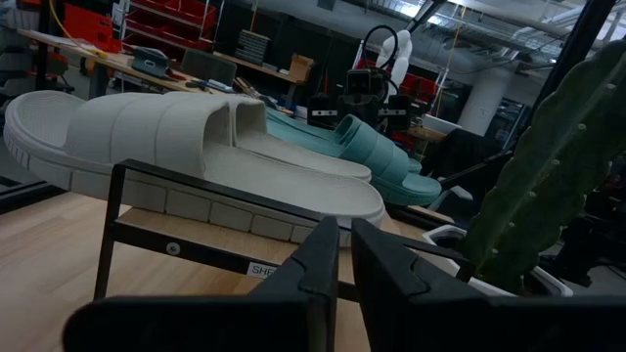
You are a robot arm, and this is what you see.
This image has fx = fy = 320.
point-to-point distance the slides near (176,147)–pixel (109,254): 6.9 centimetres
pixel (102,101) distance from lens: 18.4 centimetres
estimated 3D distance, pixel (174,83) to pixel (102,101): 289.5 centimetres
